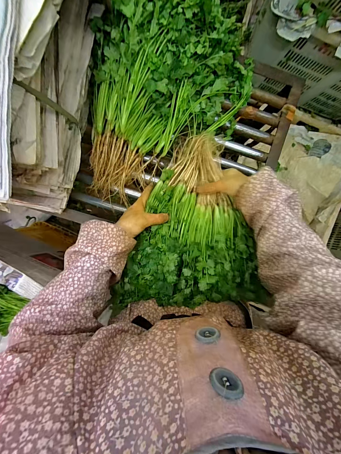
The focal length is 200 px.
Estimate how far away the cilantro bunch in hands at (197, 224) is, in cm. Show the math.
Opposite edges: (191, 135), (191, 307)
Actual size ≈ 36.2 cm
Apparent size = 307 − 135 = 172 px
Depth = focal length × actual size / apparent size = 200 × 36.2 / 172 = 42.1 cm
